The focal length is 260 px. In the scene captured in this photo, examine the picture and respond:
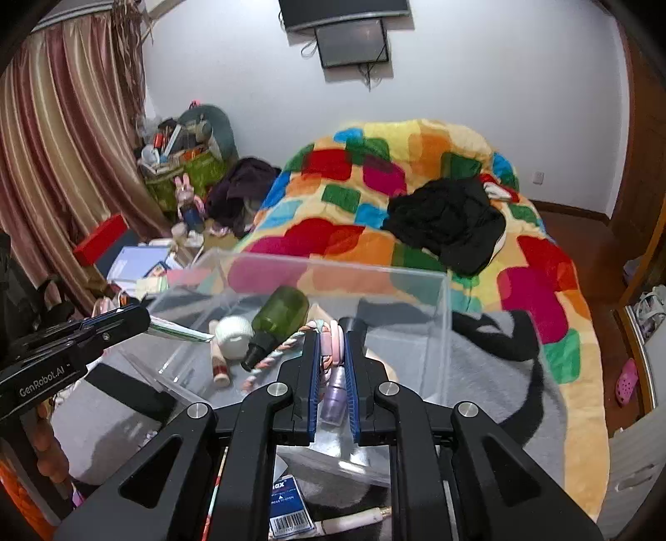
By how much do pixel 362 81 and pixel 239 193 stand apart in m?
1.069

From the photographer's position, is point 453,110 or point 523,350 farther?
point 453,110

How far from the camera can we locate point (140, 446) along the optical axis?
0.156 m

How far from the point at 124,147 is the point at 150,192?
43.5 centimetres

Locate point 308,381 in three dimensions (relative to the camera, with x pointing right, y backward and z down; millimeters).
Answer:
(-6, -81, 35)

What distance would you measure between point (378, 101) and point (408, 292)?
5.040 feet

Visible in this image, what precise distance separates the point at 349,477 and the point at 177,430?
5.78 inches

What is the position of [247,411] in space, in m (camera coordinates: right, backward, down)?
(-0.023, -0.063, 0.038)

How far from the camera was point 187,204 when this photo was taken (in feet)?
3.368

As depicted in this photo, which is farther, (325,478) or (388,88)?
(388,88)

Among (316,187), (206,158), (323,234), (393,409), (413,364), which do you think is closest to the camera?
(393,409)

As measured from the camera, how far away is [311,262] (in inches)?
9.30

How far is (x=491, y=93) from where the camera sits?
101.8 cm

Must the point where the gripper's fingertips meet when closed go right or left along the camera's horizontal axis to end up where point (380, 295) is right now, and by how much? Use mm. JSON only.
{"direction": "right", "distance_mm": 47}

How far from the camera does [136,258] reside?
75.5 centimetres

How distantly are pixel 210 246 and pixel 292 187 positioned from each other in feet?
1.480

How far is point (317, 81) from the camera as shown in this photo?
1.261 meters

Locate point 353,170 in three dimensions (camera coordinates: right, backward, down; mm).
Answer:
(77, -716, -314)

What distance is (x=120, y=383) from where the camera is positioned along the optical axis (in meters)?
0.214

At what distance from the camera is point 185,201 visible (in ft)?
3.362

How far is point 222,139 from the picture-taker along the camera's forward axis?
4.926 ft

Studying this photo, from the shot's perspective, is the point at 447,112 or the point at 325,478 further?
the point at 447,112

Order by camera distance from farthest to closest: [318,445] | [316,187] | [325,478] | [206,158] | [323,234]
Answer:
[206,158], [316,187], [323,234], [318,445], [325,478]

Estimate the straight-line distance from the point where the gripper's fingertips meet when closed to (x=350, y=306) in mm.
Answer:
125

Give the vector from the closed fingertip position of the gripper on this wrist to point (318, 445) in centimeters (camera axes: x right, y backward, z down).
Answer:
(-0.8, -3.8, 9.3)

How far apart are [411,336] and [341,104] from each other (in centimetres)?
158.1

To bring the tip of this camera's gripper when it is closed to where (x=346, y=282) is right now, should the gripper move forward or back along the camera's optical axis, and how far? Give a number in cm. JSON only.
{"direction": "forward", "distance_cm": 10.6}
